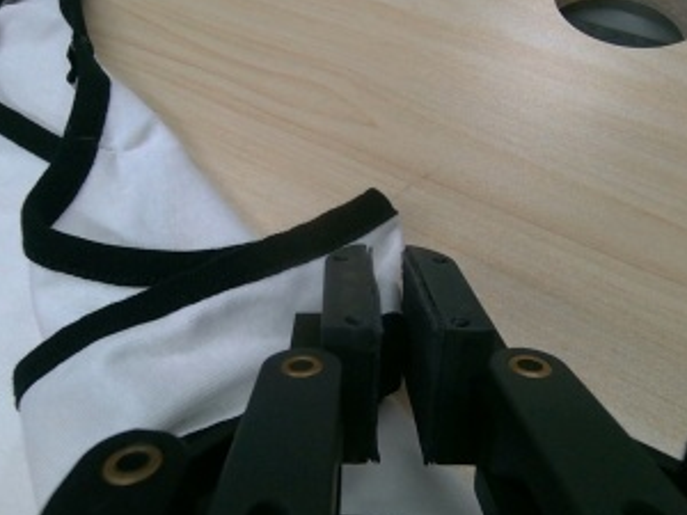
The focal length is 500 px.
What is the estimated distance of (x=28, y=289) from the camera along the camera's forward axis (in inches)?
5.31

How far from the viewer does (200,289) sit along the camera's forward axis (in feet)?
0.357

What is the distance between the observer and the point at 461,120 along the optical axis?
0.152 metres

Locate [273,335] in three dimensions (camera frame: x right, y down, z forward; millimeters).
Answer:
(-15, 16, 104)

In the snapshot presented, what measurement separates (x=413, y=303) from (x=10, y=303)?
0.112 meters

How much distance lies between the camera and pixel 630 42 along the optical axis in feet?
0.560

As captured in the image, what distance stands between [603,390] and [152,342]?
3.91 inches

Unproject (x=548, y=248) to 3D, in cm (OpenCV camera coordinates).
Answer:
(5.3, -0.2, 13.0)

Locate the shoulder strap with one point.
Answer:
(195, 271)

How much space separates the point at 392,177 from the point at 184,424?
8.6 centimetres

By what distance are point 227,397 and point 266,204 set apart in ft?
0.207

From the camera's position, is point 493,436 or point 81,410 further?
point 81,410

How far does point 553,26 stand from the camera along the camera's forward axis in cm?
16.7

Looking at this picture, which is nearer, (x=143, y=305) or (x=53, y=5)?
(x=143, y=305)

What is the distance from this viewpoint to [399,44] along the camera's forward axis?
6.67 inches

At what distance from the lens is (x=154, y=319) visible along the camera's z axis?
0.106m

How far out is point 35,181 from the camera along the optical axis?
5.98 inches

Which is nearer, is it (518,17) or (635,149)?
(635,149)
